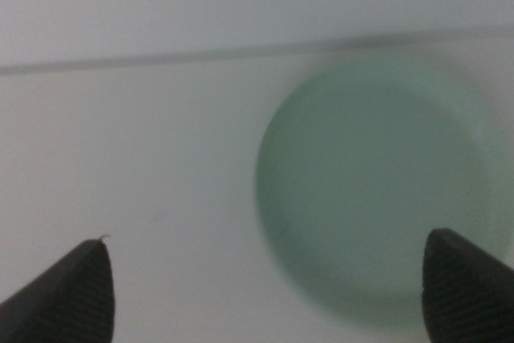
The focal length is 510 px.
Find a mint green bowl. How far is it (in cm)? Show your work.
Pixel: (383, 161)
Edge pixels: (285, 269), (480, 104)
Size in the image = √((480 - 285)² + (269 - 104)²) = 255 px
True size ≈ 19.4 cm
Distance from the camera = focal length · true size / size in the image = 510 · 19.4 / 255 = 38.8 cm
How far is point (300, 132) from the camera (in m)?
0.384
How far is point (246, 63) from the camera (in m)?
0.397
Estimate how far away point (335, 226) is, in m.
0.368
